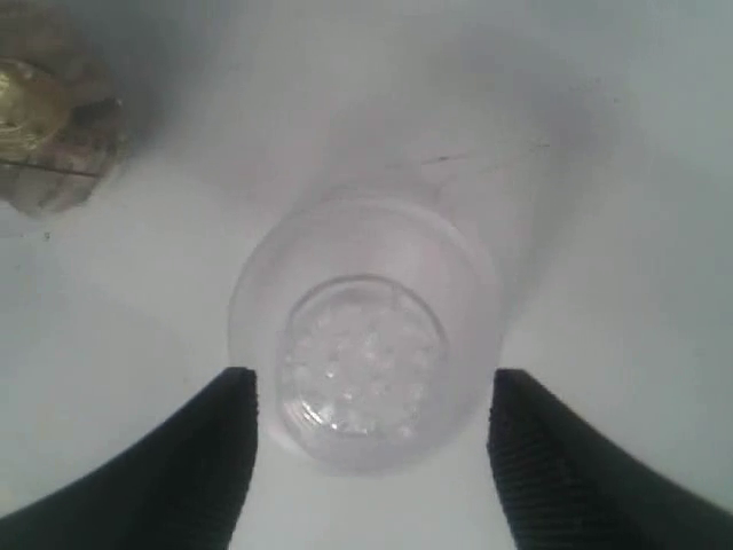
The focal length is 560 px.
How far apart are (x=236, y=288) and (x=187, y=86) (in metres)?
0.077

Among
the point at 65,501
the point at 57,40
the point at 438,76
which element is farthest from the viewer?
the point at 438,76

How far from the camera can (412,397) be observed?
0.692ft

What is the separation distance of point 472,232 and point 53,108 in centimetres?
14.1

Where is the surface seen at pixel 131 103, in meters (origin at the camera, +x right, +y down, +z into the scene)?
(-0.086, -0.054, 0.211)

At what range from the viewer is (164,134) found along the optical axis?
21.1cm

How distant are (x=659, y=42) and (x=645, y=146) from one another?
0.038 metres

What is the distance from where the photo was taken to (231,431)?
0.329ft

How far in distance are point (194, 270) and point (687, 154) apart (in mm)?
188

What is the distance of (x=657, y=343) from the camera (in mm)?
212

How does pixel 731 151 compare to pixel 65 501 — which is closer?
pixel 65 501

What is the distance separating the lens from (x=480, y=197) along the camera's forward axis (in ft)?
0.688

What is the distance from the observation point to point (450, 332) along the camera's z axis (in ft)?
0.690

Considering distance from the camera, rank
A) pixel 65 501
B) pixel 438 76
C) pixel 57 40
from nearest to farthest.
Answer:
pixel 65 501, pixel 57 40, pixel 438 76

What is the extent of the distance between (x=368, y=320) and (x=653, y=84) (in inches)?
5.36

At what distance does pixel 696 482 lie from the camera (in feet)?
0.700

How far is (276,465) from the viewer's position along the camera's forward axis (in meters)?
0.217

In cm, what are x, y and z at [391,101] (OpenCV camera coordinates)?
(1.0, -5.5, 20.9)

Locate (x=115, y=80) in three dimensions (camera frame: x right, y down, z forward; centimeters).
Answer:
(-9.2, -6.2, 21.1)

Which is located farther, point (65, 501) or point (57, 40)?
point (57, 40)

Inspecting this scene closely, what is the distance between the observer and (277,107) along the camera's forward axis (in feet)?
0.689

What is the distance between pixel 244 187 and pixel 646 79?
0.504ft
